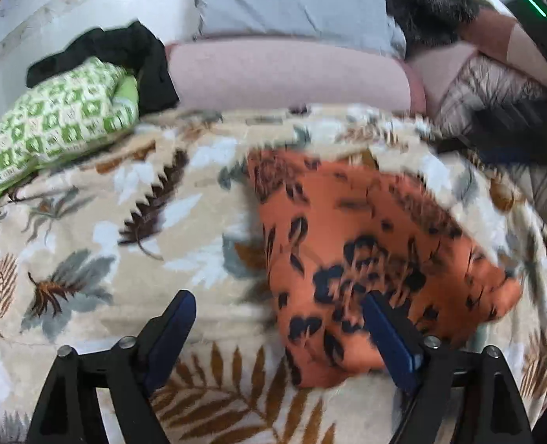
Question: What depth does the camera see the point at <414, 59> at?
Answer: 593 mm

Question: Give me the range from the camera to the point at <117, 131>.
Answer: 357 mm

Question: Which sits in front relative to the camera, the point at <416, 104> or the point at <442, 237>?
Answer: the point at <442, 237>

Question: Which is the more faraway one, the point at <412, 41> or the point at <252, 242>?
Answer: the point at <412, 41>

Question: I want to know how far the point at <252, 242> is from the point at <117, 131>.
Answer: 342 mm

